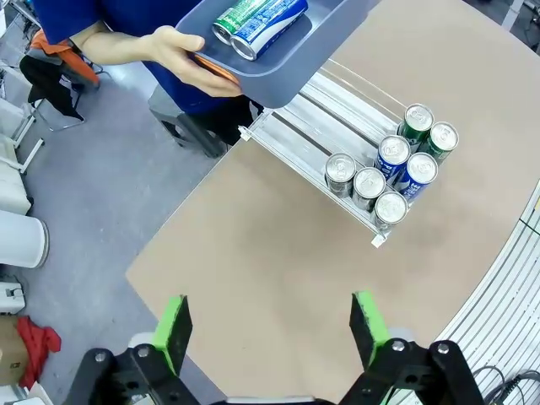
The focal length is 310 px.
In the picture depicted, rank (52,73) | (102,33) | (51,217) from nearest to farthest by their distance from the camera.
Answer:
(102,33)
(52,73)
(51,217)

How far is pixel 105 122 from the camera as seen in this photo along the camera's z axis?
6.301 feet

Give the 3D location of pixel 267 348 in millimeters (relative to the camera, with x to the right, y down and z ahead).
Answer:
(-8, 288, 567)

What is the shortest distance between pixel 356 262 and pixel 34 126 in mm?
3031

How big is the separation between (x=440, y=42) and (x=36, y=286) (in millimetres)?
2731

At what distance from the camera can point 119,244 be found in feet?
5.533

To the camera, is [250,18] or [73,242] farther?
[73,242]

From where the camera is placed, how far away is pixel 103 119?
76.31 inches

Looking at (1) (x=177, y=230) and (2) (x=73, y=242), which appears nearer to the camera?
(1) (x=177, y=230)

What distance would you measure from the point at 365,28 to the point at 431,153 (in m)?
0.412

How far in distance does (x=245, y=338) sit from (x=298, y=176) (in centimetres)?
35.2

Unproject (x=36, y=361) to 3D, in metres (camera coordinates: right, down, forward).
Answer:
(-1.785, 1.193, 1.588)

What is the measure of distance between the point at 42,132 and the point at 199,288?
2552 millimetres

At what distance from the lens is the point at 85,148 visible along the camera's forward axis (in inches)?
75.54

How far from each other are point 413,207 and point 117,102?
210.2 cm

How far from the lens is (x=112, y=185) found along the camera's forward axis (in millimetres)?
1786

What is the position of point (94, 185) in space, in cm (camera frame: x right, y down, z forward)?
(-120.1, -13.4, 182.5)

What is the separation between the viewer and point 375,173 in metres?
0.469

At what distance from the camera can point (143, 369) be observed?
0.269 ft

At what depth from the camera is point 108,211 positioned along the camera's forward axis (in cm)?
175.4

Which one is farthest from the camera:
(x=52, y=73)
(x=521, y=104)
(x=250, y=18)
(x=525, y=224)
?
(x=52, y=73)

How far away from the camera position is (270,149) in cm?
64.4
